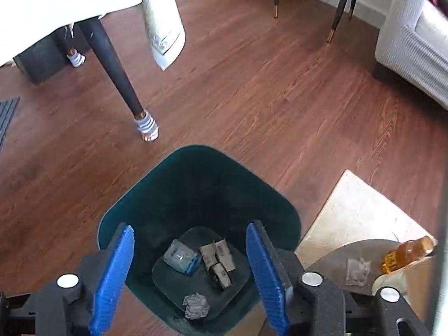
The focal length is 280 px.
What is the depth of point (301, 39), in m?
1.06
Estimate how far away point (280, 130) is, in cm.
77.8
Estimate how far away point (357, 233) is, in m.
0.58
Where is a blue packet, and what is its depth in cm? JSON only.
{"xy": [182, 256], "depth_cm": 55.9}
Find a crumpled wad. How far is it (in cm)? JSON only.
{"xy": [197, 305], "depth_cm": 48.9}
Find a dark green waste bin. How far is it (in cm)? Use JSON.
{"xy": [199, 193], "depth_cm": 50.4}
